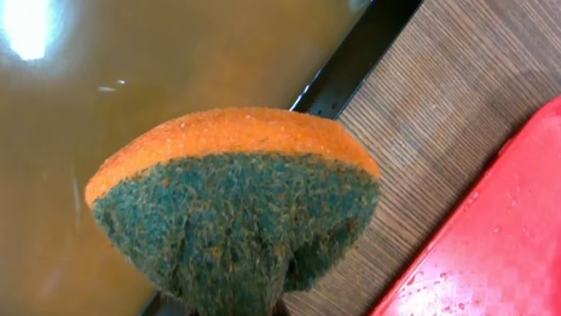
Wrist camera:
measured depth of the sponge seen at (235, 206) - 6.6 centimeters.
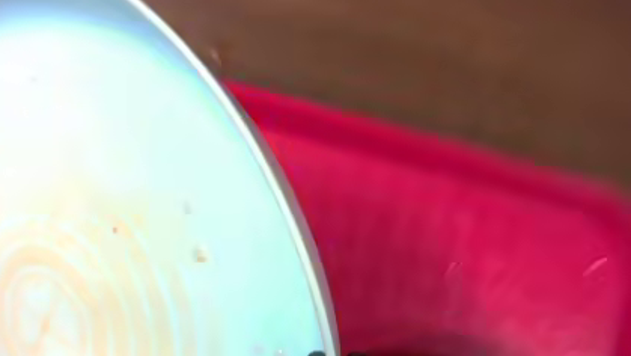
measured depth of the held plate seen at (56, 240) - 11.4 centimeters.
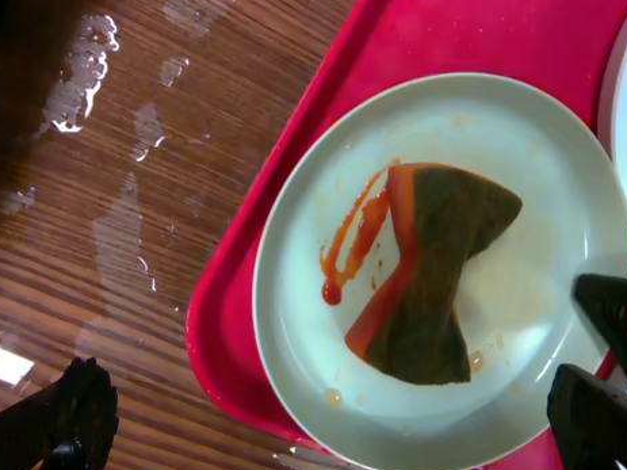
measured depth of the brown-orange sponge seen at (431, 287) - 17.7 centimeters.
